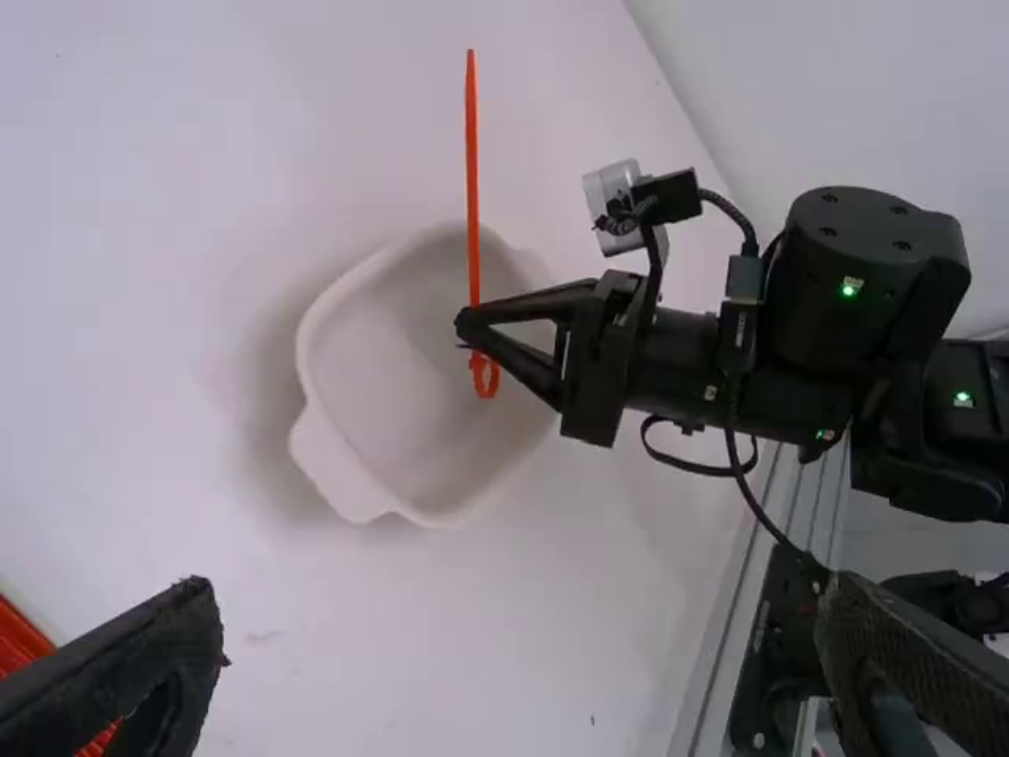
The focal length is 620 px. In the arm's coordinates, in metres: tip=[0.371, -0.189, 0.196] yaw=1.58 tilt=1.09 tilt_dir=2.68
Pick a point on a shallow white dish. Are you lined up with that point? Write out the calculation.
Shallow white dish: pixel (394, 434)
Spot straight below the gripper: (159, 657)
Gap right in the picture ≈ 0.098 m
Gap up in the picture ≈ 0.123 m
Picture right, in the arm's axes = (cos(yaw), sin(yaw)) = (cos(1.58), sin(1.58)) = (-0.009, 1.000)
Picture up, in the arm's axes = (-sin(yaw), cos(yaw)) = (-1.000, -0.009)
Move = gap right · picture right + gap up · picture up = 0.098 · (-0.009, 1.000) + 0.123 · (-1.000, -0.009) = (-0.124, 0.097) m
Goal = tip + move = (0.371, -0.189) + (-0.124, 0.097) = (0.247, -0.092) m
Length of the move = √((-0.124)² + 0.097²) = 0.157 m
Lined up (within 0.02 m)? 0.157 ≥ 0.02, so no
